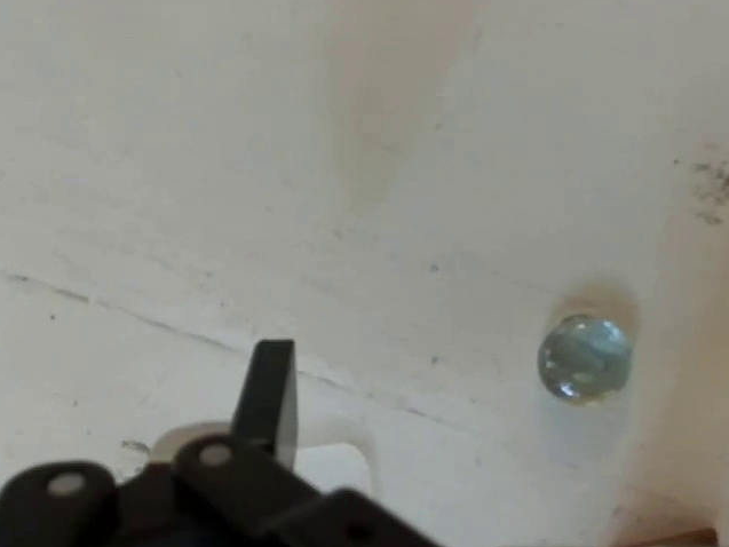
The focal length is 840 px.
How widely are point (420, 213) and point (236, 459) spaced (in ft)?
0.255

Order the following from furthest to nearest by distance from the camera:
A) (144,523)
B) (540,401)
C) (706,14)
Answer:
1. (540,401)
2. (706,14)
3. (144,523)

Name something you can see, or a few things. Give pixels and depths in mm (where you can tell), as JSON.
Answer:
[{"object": "clear glass marble", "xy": [586, 359]}, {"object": "white counter", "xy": [363, 70], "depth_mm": 169}]

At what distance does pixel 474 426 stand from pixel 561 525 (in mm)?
32

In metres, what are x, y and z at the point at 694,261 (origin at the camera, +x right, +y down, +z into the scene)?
(0.070, -0.003, 0.176)

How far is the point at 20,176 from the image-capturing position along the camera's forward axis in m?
0.177

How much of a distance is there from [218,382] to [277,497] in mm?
84

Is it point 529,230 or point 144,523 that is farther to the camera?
point 529,230

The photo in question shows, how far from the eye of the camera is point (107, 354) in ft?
0.610

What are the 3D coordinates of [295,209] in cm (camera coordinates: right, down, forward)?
(-1.4, -1.3, 17.7)

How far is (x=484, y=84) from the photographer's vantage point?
0.555ft

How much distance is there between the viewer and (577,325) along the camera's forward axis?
7.07 inches

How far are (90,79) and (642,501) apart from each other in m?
0.151

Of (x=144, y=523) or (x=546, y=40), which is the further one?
(x=546, y=40)

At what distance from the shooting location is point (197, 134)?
0.174m

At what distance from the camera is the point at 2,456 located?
0.192 metres

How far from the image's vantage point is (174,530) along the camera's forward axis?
0.368 ft

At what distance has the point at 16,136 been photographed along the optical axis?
0.175 meters
